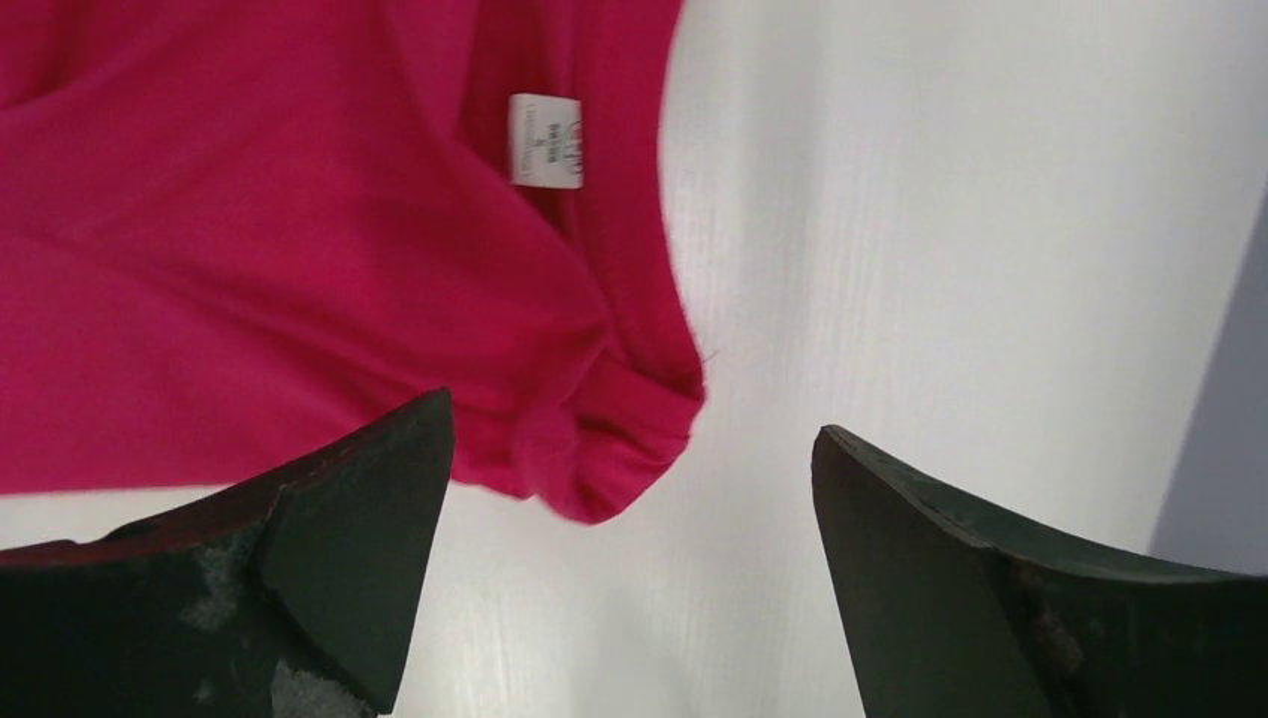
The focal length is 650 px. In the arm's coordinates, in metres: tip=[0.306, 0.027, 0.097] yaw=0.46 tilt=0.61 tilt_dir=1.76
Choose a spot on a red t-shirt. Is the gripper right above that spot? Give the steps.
Red t-shirt: at (283, 261)
Spot straight below the gripper: (586, 343)
Offset right in the image: about -0.096 m
Offset up in the image: about 0.030 m
Image right, in the arm's axes = (cos(yaw), sin(yaw)) = (cos(0.46), sin(0.46)) = (0.896, 0.444)
Image up, in the arm's axes = (-sin(yaw), cos(yaw)) = (-0.444, 0.896)
Move = offset right * image right + offset up * image up = -0.096 * (0.896, 0.444) + 0.030 * (-0.444, 0.896) = (-0.099, -0.016) m
Goal = tip + move = (0.306, 0.027) + (-0.099, -0.016) = (0.207, 0.011) m
Length of the move = sqrt((-0.099)^2 + (-0.016)^2) = 0.100 m
Lined up (within 0.02 m)? 0.100 >= 0.02, so no
